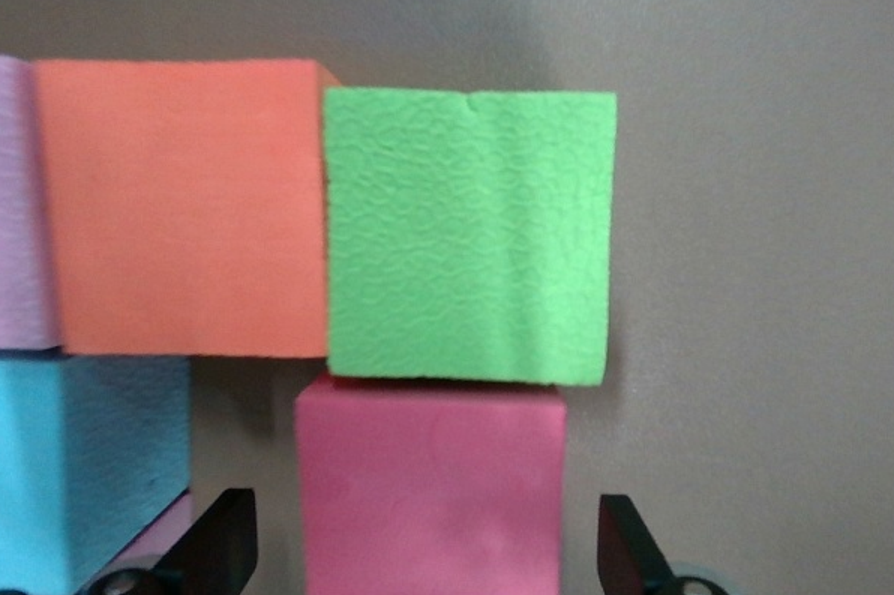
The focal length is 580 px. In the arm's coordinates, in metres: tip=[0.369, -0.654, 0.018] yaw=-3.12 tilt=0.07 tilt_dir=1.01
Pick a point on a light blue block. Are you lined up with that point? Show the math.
Light blue block: pixel (78, 469)
Spot straight below the gripper: (428, 524)
Offset right in the image ~ -0.079 m
Offset up in the image ~ 0.029 m
Image right, in the arm's axes = (cos(yaw), sin(yaw)) = (cos(-3.12), sin(-3.12)) = (-1.000, -0.022)
Image up, in the arm's axes = (-sin(yaw), cos(yaw)) = (0.022, -1.000)
Move = offset right * image right + offset up * image up = -0.079 * (-1.000, -0.022) + 0.029 * (0.022, -1.000) = (0.080, -0.027) m
Goal = tip + move = (0.369, -0.654) + (0.080, -0.027) = (0.449, -0.681) m
Distance to move = sqrt(0.080**2 + (-0.027)**2) = 0.084 m
Lined up (within 0.02 m)? 0.084 >= 0.02, so no
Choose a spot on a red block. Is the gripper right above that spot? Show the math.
Red block: pixel (431, 514)
Spot straight below the gripper: (428, 524)
Offset right in the image ~ 0.004 m
Offset up in the image ~ 0.020 m
Image right, in the arm's axes = (cos(yaw), sin(yaw)) = (cos(-3.12), sin(-3.12)) = (-1.000, -0.022)
Image up, in the arm's axes = (-sin(yaw), cos(yaw)) = (0.022, -1.000)
Move = offset right * image right + offset up * image up = 0.004 * (-1.000, -0.022) + 0.020 * (0.022, -1.000) = (-0.004, -0.020) m
Goal = tip + move = (0.369, -0.654) + (-0.004, -0.020) = (0.365, -0.674) m
Distance to move = sqrt((-0.004)**2 + (-0.020)**2) = 0.02040 m
Lined up (within 0.02 m)? 0.02040 >= 0.02, so no
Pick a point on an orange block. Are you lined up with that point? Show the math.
Orange block: pixel (183, 210)
Spot straight below the gripper: (428, 524)
Offset right in the image ~ -0.044 m
Offset up in the image ~ 0.088 m
Image right, in the arm's axes = (cos(yaw), sin(yaw)) = (cos(-3.12), sin(-3.12)) = (-1.000, -0.022)
Image up, in the arm's axes = (-sin(yaw), cos(yaw)) = (0.022, -1.000)
Move = offset right * image right + offset up * image up = -0.044 * (-1.000, -0.022) + 0.088 * (0.022, -1.000) = (0.046, -0.087) m
Goal = tip + move = (0.369, -0.654) + (0.046, -0.087) = (0.415, -0.741) m
Distance to move = sqrt(0.046**2 + (-0.087)**2) = 0.098 m
Lined up (within 0.02 m)? 0.098 >= 0.02, so no
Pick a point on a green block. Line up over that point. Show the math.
Green block: pixel (470, 233)
Spot straight below the gripper: (428, 524)
Offset right in the image ~ 0.015 m
Offset up in the image ~ 0.083 m
Image right, in the arm's axes = (cos(yaw), sin(yaw)) = (cos(-3.12), sin(-3.12)) = (-1.000, -0.022)
Image up, in the arm's axes = (-sin(yaw), cos(yaw)) = (0.022, -1.000)
Move = offset right * image right + offset up * image up = 0.015 * (-1.000, -0.022) + 0.083 * (0.022, -1.000) = (-0.013, -0.083) m
Goal = tip + move = (0.369, -0.654) + (-0.013, -0.083) = (0.356, -0.737) m
Distance to move = sqrt((-0.013)**2 + (-0.083)**2) = 0.084 m
Lined up already (within 0.02 m)? 0.084 >= 0.02, so no
